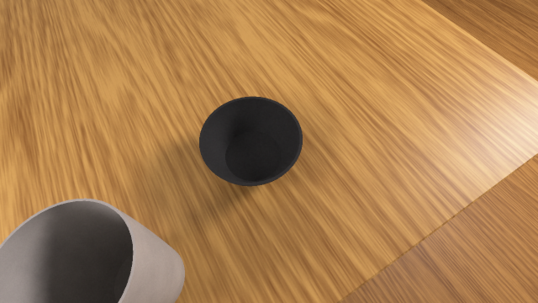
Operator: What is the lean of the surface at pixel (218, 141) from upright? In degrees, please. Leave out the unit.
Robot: 26
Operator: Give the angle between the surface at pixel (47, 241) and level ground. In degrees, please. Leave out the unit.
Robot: 87
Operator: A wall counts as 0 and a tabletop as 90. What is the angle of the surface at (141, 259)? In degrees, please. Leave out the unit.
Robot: 2
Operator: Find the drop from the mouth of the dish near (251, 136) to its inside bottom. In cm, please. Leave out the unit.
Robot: 4.5
